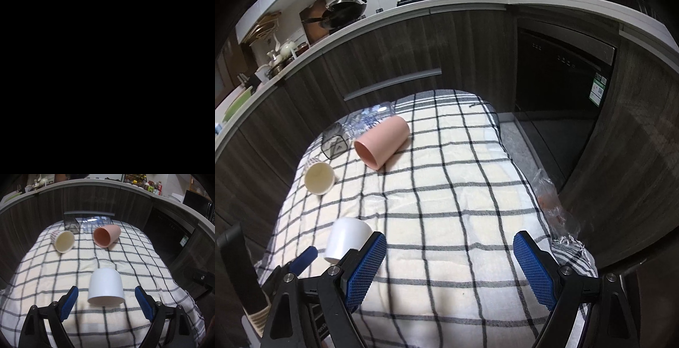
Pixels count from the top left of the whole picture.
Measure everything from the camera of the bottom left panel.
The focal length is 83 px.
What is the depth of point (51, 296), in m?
0.154
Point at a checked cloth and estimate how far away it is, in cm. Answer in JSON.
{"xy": [40, 281], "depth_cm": 16.9}
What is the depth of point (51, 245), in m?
0.264
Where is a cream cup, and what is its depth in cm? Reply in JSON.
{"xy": [63, 240], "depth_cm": 22.4}
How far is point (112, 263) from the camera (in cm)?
24.9
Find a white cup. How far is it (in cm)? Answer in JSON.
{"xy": [106, 284], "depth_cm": 12.8}
